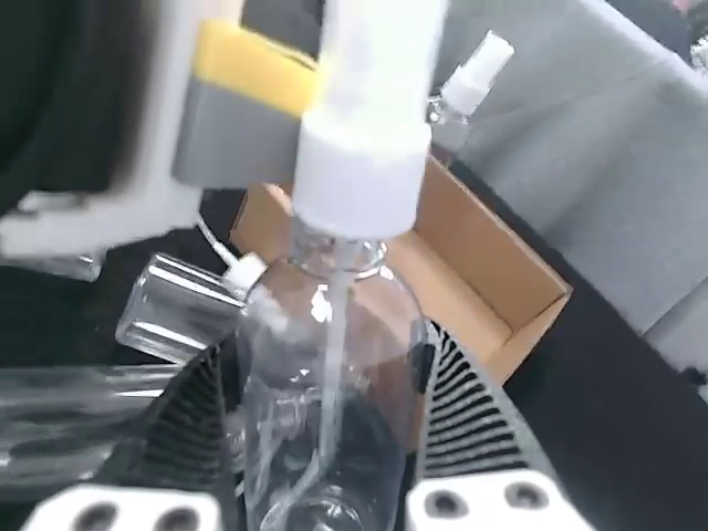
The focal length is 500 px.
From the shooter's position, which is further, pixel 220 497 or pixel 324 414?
pixel 324 414

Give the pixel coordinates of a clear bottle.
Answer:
(333, 321)

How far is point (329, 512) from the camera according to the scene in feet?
0.415

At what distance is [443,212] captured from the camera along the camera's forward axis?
0.362 metres

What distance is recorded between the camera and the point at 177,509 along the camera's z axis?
0.072 meters

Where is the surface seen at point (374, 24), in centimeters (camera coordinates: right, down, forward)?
(0.4, -3.5, 7.6)

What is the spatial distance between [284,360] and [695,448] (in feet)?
1.276

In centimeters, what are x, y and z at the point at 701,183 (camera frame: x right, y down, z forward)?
(38.7, -8.4, 55.0)

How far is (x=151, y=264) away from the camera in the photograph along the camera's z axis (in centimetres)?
21.3

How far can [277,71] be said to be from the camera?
0.288 feet

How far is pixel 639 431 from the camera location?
0.347m

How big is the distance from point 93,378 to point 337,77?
0.160 metres

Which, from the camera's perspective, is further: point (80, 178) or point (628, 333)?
point (628, 333)

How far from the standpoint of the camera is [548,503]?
0.073 metres

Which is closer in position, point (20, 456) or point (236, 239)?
point (20, 456)

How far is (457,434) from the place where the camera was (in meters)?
0.090

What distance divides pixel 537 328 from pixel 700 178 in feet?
1.248

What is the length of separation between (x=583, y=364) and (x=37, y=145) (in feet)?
1.244
